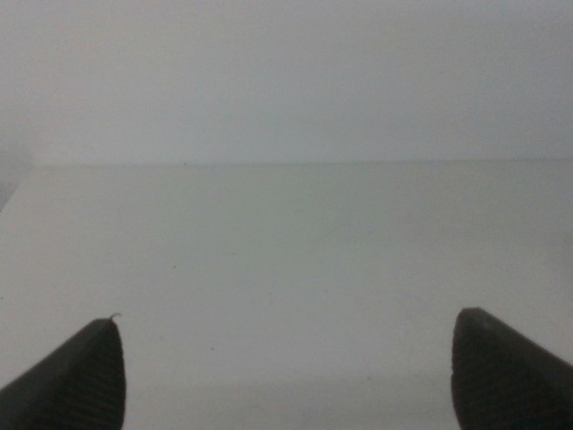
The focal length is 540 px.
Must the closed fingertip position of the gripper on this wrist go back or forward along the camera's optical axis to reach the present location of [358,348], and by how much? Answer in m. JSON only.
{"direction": "forward", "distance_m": 0.250}

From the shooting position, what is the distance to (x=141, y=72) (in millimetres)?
574

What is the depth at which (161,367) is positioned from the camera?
34.7 cm

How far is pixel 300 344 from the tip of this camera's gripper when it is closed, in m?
0.259

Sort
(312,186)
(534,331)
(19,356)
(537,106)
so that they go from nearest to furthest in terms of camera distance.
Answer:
(19,356) → (534,331) → (312,186) → (537,106)

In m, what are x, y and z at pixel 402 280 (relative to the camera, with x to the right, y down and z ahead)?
(0.094, 0.053, 0.440)

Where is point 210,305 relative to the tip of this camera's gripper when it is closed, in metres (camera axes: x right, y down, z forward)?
(-0.058, 0.039, 0.286)

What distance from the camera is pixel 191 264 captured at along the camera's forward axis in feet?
1.482

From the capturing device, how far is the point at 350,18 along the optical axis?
582 mm

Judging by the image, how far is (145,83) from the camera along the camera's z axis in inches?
22.83

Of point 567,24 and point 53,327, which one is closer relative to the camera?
point 53,327

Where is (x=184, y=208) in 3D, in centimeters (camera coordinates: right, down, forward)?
(-10.2, -0.7, 53.8)

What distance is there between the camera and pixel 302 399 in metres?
0.328

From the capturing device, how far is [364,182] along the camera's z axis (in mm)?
603

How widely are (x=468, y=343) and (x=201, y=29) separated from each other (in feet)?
1.692

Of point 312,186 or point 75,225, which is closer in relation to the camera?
point 75,225

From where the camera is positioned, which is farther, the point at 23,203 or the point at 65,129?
the point at 65,129

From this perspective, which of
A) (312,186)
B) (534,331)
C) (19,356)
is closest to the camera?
(19,356)

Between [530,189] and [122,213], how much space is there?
432 millimetres

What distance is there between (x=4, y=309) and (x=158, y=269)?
115 millimetres

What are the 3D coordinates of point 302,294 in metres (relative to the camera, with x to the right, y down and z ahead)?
(0.013, 0.062, 0.420)

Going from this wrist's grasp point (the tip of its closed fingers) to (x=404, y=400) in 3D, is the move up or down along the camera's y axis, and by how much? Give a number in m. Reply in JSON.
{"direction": "down", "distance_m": 0.083}

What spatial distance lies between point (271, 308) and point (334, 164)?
284 mm

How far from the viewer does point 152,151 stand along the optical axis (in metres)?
0.619

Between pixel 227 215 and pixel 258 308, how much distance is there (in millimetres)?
148

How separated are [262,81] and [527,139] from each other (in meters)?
0.338

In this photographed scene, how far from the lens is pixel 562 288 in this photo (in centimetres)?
43.6
